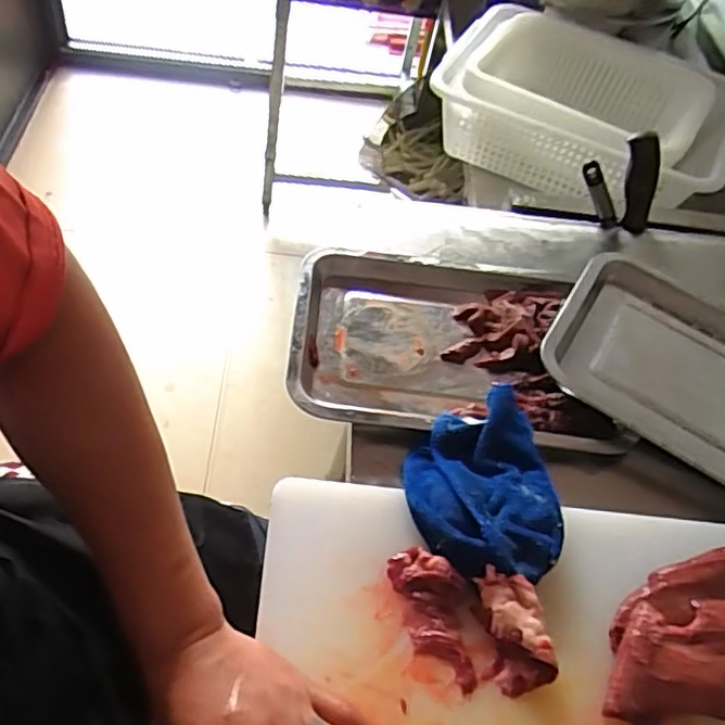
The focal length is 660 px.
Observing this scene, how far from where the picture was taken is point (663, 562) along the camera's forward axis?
51.9 centimetres

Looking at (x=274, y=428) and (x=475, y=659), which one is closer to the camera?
(x=475, y=659)

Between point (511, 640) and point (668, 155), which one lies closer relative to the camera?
point (511, 640)

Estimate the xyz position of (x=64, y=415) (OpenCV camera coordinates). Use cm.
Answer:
(-17.3, 3.1, 36.3)

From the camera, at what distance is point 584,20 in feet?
3.565

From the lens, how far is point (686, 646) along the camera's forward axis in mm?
468

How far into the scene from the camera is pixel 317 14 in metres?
2.377

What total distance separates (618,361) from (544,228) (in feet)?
0.684

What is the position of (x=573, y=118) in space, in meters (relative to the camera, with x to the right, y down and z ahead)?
(0.257, -0.300, 0.884)

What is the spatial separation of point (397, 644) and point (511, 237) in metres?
0.478

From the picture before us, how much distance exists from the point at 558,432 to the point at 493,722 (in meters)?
0.249

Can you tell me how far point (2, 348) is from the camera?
0.321m

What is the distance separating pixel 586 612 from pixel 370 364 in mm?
267

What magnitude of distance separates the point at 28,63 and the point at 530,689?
232.8cm

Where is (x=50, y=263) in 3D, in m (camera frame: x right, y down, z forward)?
(-0.159, -0.050, 0.322)

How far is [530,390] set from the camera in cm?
62.1

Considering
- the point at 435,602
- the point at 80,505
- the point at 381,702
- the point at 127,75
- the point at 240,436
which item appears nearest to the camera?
the point at 80,505

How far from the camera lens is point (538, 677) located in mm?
450

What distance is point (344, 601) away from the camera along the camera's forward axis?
1.531 feet

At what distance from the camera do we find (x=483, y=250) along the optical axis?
73.3 centimetres

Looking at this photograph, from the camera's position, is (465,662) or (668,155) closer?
(465,662)

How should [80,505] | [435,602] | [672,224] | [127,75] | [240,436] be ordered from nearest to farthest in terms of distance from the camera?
[80,505]
[435,602]
[672,224]
[240,436]
[127,75]
